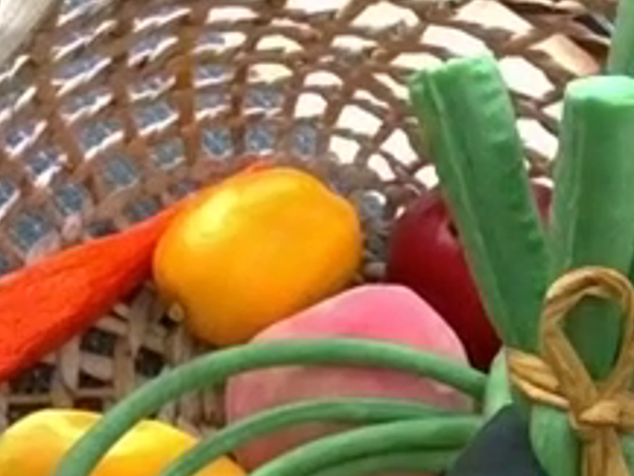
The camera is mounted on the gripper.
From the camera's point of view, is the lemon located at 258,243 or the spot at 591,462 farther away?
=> It would be the lemon located at 258,243.
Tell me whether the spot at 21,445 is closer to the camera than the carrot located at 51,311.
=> yes
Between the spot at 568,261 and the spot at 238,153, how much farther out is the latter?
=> The spot at 238,153 is 0.24 m farther back.
